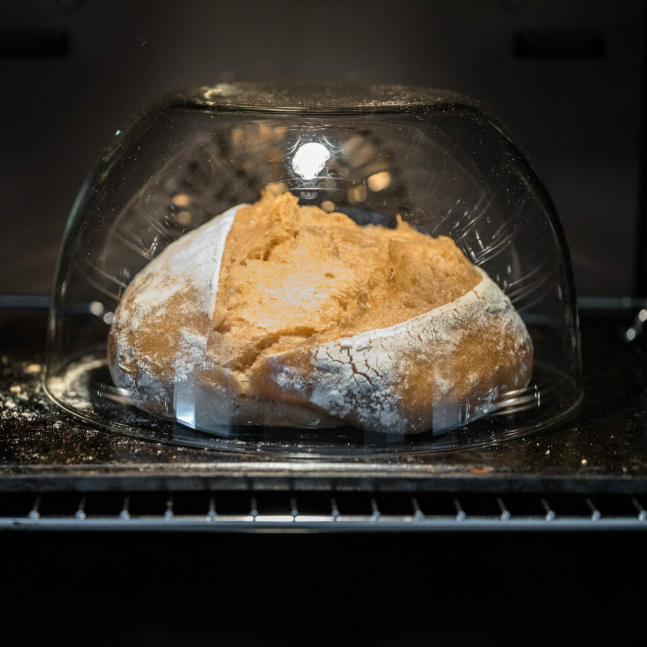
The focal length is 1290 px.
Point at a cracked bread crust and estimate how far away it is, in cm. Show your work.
Location: (315, 326)
Edges: (114, 317), (529, 336)
Size in the image = √((529 − 114)² + (336 − 317)²) = 415 px
Physical size ≈ 20.3 cm
Distance = focal length × physical size ÷ size in the image = 1290 × 20.3 ÷ 415 = 63.1 cm
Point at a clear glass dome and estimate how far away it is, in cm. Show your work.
Location: (316, 278)
Edges: (56, 274), (572, 282)
Size in the image = √((572 − 56)² + (282 − 274)²) = 516 px
Physical size ≈ 26.3 cm
Distance = focal length × physical size ÷ size in the image = 1290 × 26.3 ÷ 516 = 65.8 cm
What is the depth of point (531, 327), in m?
0.684
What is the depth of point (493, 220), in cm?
67.5
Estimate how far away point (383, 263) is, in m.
0.647
